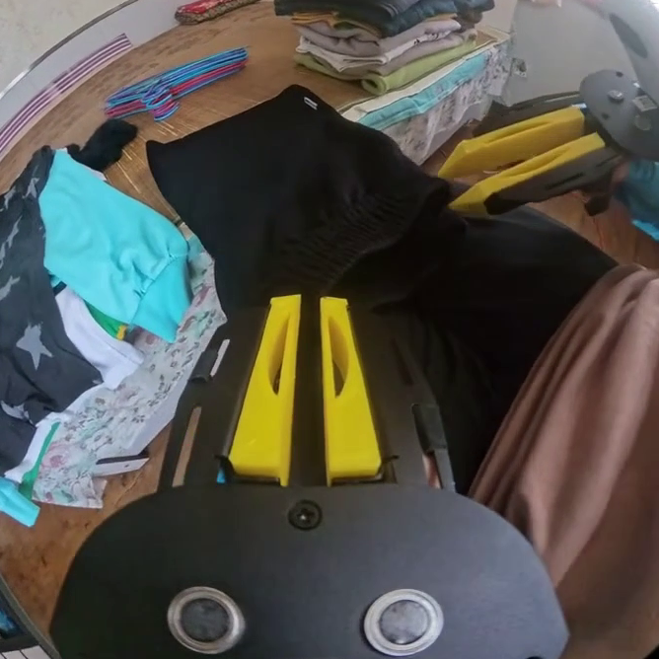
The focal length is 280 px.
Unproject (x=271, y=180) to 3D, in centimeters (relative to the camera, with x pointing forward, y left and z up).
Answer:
(36.7, 8.4, 21.9)

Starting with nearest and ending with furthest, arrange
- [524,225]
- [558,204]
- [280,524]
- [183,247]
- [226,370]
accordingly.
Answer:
[280,524], [226,370], [524,225], [183,247], [558,204]

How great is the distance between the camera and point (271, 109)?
0.438 metres

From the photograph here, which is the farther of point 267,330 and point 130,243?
point 130,243

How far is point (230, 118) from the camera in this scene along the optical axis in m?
0.438

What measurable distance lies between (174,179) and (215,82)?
1.581 ft

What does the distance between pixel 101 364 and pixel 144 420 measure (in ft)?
1.020

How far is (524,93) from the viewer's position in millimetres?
960

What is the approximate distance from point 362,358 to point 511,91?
1886 millimetres

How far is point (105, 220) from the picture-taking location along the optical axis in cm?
35.8

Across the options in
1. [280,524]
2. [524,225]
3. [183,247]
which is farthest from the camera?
[183,247]

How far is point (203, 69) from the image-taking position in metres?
0.494

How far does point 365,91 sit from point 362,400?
0.683 metres

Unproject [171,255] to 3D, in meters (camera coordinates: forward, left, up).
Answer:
(0.340, 0.221, 0.100)

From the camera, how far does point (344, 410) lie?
0.077 m

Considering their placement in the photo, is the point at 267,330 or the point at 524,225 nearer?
the point at 267,330

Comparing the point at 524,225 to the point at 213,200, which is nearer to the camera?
the point at 524,225

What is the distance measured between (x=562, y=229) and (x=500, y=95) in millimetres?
1446

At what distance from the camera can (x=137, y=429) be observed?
1.831 feet

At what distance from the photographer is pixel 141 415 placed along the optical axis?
53.4cm

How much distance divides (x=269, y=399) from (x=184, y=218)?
1.278 feet

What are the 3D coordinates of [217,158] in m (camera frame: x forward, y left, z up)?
(0.394, 0.191, 0.289)

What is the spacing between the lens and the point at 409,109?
0.513 metres
